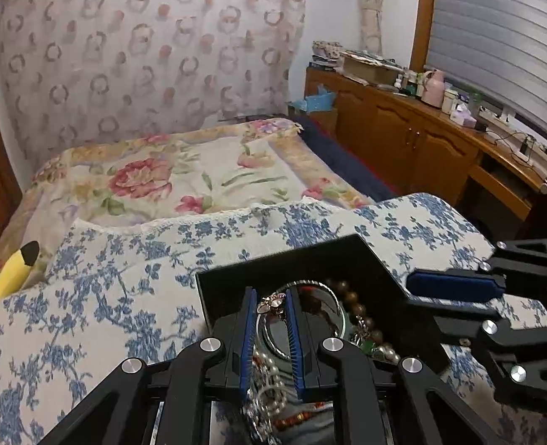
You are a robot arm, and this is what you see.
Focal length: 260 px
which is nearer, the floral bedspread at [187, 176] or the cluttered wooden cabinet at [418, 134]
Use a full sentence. Between the cluttered wooden cabinet at [418, 134] and the floral bedspread at [187, 176], the nearer to the camera turns out to be the floral bedspread.
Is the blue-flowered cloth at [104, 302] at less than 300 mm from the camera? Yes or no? yes
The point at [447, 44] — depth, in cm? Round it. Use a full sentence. The distance between the lens and the point at [447, 44] is 113 cm.
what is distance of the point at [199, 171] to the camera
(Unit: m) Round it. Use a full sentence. Looking through the camera, the point at [199, 171] is about 0.91 m away.
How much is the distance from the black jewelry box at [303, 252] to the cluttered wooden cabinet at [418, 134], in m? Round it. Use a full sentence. The segment joining the black jewelry box at [303, 252] and the cluttered wooden cabinet at [418, 134] has a length of 1.37 m.
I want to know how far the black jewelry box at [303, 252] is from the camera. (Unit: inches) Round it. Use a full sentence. The black jewelry box at [303, 252] appears at a camera distance of 7 in.
